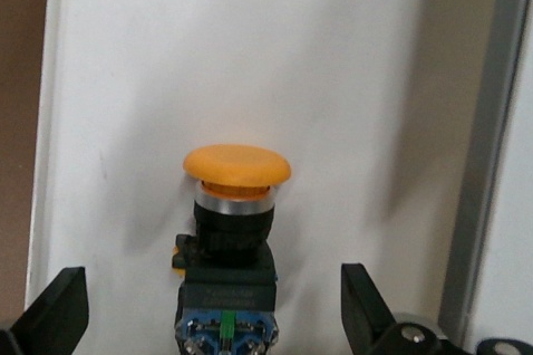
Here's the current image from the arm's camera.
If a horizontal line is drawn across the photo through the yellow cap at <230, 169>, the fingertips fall below it.
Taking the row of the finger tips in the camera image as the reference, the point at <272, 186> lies above it.
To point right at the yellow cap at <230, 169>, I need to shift 1 centimeter to the right and 4 centimeters up.
